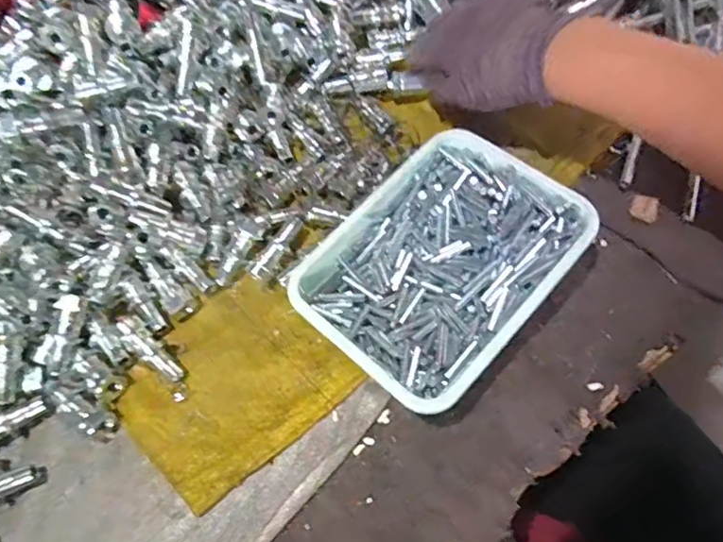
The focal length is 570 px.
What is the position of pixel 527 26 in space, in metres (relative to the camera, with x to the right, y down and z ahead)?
(0.103, -0.151, 0.357)

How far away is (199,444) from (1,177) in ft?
0.74

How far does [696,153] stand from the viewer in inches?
13.60

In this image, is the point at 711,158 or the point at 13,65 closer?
the point at 711,158

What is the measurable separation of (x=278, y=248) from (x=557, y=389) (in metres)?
0.20

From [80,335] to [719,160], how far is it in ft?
1.34

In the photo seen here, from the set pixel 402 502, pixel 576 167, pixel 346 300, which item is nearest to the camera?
pixel 402 502

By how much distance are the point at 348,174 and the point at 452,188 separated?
0.08 metres

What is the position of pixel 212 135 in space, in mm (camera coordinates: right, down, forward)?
(-108, -98, 410)

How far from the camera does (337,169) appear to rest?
1.390 feet

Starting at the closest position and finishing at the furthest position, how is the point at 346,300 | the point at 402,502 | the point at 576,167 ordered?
the point at 402,502
the point at 346,300
the point at 576,167

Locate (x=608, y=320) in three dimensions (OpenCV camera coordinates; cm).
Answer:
(16.0, 3.2, 37.5)

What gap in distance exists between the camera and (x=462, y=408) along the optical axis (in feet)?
1.14

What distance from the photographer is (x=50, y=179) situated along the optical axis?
1.258ft

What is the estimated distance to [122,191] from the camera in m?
0.38

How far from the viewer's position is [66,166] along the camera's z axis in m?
0.39

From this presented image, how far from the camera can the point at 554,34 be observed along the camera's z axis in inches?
13.92

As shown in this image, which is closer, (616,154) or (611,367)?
(611,367)

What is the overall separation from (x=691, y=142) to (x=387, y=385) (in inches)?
9.04

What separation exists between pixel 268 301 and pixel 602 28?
0.27 metres

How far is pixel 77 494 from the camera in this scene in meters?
0.35

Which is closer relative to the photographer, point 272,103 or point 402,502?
point 402,502

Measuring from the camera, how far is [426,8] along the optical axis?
47.6 centimetres
